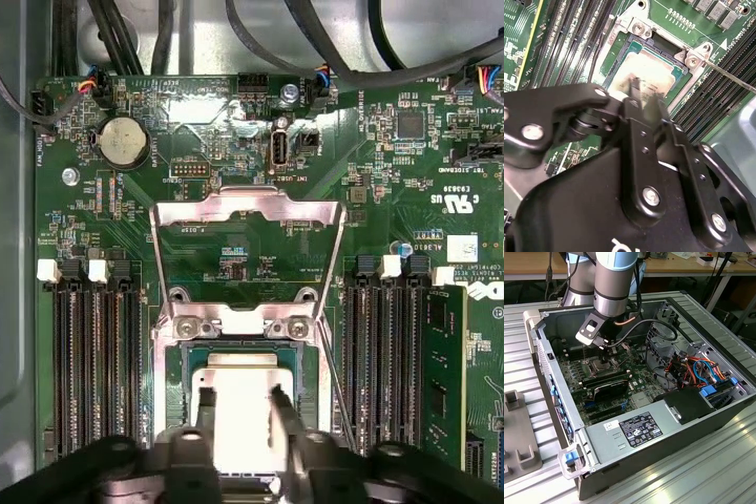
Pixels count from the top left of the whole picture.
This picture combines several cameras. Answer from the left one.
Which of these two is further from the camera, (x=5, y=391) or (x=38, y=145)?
(x=38, y=145)

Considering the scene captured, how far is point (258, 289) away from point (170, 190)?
0.057 m

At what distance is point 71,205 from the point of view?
6.88 inches

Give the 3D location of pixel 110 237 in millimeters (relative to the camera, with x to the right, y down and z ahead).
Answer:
(-61, -7, 176)

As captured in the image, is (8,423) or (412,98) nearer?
(8,423)

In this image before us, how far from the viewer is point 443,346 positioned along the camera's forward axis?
162 mm

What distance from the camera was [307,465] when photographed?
101mm

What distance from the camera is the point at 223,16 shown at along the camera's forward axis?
0.634ft

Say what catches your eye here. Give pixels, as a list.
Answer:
- cpu cover (248, 208)

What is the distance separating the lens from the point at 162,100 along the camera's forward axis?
0.178 metres

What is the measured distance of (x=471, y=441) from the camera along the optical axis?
17.4 centimetres

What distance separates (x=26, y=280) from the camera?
168 millimetres

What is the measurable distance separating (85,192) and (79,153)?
0.018 meters

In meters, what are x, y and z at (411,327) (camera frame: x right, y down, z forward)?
(0.066, 0.031, 0.178)

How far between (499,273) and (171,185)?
145 mm

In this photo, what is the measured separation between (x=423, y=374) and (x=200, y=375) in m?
0.092

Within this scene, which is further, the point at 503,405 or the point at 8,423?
the point at 503,405

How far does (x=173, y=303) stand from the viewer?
6.65 inches
